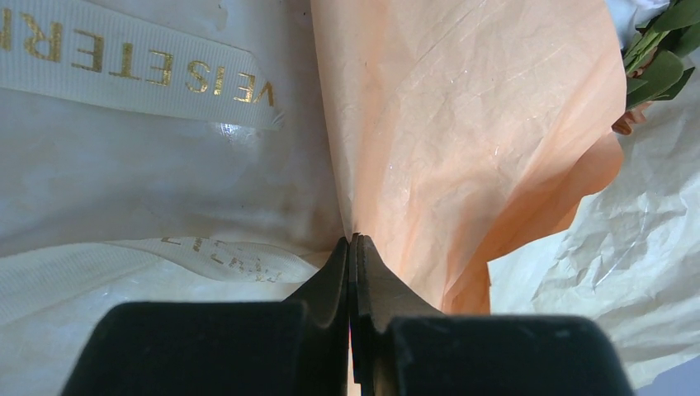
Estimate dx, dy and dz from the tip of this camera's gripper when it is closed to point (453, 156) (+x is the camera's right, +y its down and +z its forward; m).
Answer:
(0.051, -0.041, 0.039)

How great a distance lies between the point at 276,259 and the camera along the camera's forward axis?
15.5 cm

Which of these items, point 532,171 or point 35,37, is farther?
point 532,171

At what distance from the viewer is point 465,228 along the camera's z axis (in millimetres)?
220

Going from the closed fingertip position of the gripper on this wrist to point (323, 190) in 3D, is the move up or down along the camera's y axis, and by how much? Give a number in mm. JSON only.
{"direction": "up", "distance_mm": 23}

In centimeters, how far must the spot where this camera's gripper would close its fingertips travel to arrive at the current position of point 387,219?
3.7

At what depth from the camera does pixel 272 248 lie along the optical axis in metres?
0.16

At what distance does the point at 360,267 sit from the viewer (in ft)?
0.35

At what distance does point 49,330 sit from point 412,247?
16.2cm

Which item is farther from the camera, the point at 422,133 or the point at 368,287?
the point at 422,133

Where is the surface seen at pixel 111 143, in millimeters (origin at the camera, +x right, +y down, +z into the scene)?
(-73, -16, 106)

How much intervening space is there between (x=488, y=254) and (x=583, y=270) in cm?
9.3

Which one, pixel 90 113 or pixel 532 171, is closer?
pixel 90 113

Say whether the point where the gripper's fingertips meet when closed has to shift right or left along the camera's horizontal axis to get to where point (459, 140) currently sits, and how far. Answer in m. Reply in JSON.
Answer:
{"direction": "right", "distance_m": 0.053}

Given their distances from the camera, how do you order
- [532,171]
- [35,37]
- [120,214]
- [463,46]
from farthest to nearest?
1. [532,171]
2. [463,46]
3. [120,214]
4. [35,37]

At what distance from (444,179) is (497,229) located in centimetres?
6.3

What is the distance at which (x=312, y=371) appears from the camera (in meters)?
0.04

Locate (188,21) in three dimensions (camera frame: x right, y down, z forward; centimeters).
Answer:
(-4.9, -5.2, 10.4)

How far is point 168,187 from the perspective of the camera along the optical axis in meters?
0.12

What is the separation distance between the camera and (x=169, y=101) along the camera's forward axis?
0.362 feet

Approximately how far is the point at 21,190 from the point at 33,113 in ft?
0.07

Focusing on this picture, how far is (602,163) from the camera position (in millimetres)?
212

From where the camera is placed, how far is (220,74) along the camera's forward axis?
4.59 inches

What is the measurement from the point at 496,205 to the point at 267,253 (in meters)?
0.14

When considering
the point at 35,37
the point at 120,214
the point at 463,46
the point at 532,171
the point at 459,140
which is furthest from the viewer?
the point at 532,171

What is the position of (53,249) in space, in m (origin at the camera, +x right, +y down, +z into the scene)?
(-0.093, 0.016, 0.108)

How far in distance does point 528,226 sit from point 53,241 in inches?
9.36
